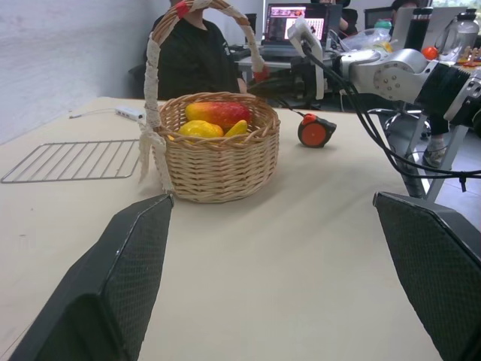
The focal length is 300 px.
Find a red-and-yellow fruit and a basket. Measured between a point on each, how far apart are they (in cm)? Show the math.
Red-and-yellow fruit: pixel (224, 114), depth ~ 48.9 cm
Basket: pixel (214, 169), depth ~ 39.0 cm
Difference across the image ~ 9.4 cm
Depth difference = 48.9 - 39.0 = 9.9 cm
Distance = sqrt(difference across the image**2 + depth difference**2) = sqrt(9.4**2 + 9.9**2) = 13.7 cm
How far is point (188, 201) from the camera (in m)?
0.431
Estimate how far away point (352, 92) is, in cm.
44.4
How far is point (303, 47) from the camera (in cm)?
41.5
